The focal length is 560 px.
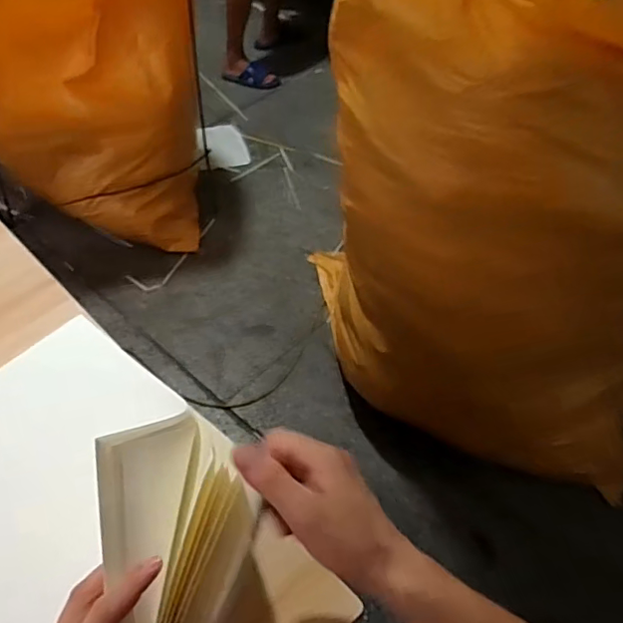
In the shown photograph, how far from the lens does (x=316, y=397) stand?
5.114ft

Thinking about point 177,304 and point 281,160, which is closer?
point 177,304

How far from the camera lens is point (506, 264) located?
1.19 metres

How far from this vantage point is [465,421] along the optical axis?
1.44 m

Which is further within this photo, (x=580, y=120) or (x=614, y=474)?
(x=614, y=474)

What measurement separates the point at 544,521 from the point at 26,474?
116.9cm

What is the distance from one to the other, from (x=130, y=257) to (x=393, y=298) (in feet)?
3.45

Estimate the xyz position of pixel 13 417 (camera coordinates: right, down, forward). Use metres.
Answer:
(-0.333, 0.118, 0.573)

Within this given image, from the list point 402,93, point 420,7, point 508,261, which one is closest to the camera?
point 420,7

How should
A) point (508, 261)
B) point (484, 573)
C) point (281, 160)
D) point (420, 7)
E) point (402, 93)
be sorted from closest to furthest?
point (420, 7) → point (402, 93) → point (508, 261) → point (484, 573) → point (281, 160)

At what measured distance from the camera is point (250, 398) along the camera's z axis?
1.50 metres

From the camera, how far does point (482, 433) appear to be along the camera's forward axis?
1.46 metres

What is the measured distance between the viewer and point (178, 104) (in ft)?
5.59

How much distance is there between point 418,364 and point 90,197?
3.776ft

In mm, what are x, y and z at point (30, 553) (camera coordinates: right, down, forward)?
(-312, 268, 562)

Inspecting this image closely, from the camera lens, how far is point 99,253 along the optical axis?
1963mm

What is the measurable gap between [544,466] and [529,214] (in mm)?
705

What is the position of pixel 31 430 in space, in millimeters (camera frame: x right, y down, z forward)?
(-315, 133, 577)

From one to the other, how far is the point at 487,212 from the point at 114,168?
1170mm

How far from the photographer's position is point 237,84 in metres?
2.60

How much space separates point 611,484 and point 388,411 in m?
0.54

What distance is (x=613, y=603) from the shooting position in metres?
1.26

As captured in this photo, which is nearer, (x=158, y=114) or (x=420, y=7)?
(x=420, y=7)
